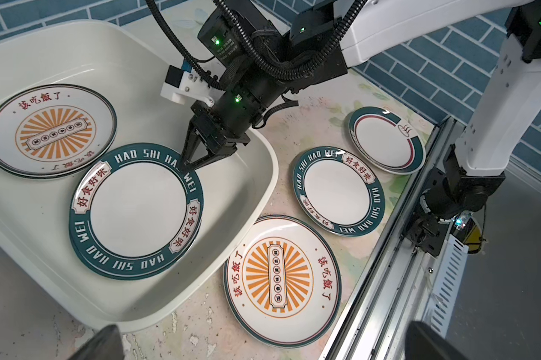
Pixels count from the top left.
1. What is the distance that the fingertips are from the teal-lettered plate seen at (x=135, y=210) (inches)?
15.1 inches.
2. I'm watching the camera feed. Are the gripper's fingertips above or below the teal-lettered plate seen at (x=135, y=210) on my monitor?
Below.
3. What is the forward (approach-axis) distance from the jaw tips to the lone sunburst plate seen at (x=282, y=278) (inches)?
10.2 inches.
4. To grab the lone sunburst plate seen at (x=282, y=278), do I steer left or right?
Right.
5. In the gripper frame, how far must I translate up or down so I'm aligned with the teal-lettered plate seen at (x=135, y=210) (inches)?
Down 6.2 inches.
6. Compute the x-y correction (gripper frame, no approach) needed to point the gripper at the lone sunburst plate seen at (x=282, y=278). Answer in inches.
Right 1.3 inches / down 9.9 inches.
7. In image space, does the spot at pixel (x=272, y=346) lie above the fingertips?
No.
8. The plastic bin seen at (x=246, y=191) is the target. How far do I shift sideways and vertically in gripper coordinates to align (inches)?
Left 0.9 inches / down 6.6 inches.
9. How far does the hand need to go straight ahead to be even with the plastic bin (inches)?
14.1 inches.
